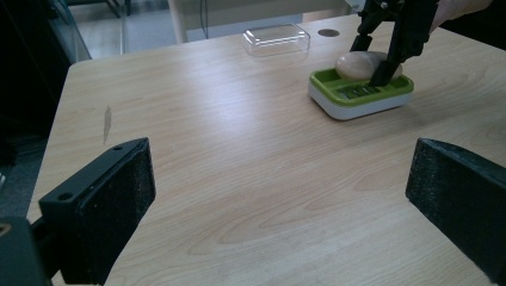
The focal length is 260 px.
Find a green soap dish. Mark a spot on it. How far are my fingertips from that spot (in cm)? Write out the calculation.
Where the fingertips would meet: at (276, 157), depth: about 11.2 cm
Green soap dish: at (350, 99), depth: about 33.7 cm
Forward = object depth - fingertip depth = 33.7 - 11.2 = 22.5 cm
Right of the fingertips: about 11.8 cm
Down from the fingertips: about -6.3 cm
Distance = sqrt(forward^2 + right^2 + down^2) = sqrt(22.5^2 + 11.8^2 + (-6.3)^2) = 26.2 cm
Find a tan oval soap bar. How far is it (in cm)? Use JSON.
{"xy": [357, 63], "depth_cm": 34.2}
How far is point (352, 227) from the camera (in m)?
0.240
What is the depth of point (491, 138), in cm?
32.3
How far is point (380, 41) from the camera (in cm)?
55.7
